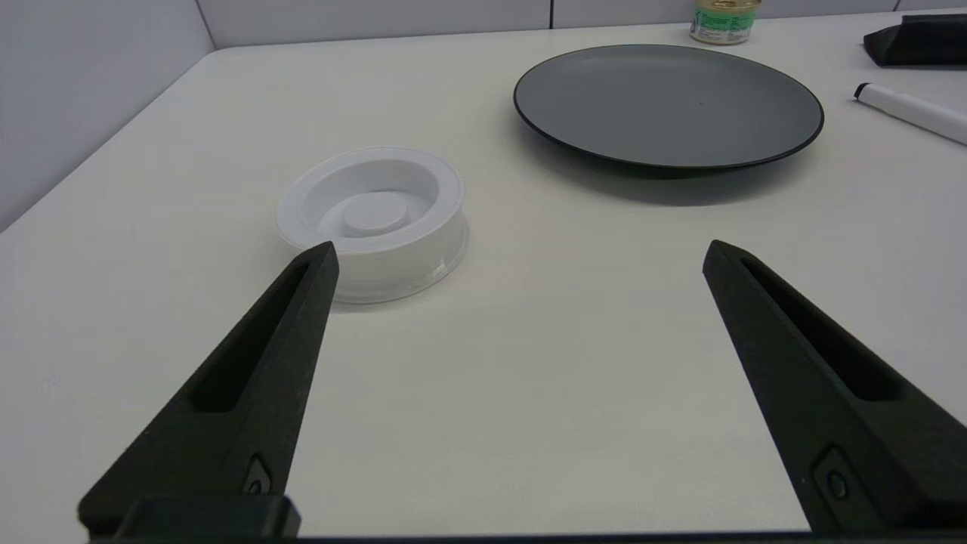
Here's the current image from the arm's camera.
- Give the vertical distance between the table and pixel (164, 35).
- Roughly 1.6 in
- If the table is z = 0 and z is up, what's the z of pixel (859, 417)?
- Roughly 4.4 in
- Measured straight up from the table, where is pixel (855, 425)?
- Roughly 4.4 in
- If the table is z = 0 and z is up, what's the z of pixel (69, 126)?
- Roughly 0.9 in
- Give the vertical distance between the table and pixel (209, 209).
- Roughly 0.0 in
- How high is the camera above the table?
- Roughly 7.0 in
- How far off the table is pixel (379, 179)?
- Roughly 0.9 in
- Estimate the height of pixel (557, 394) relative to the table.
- Roughly 0.0 in
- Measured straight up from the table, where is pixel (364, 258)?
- Roughly 1.1 in
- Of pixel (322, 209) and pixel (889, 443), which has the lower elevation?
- Pixel (322, 209)
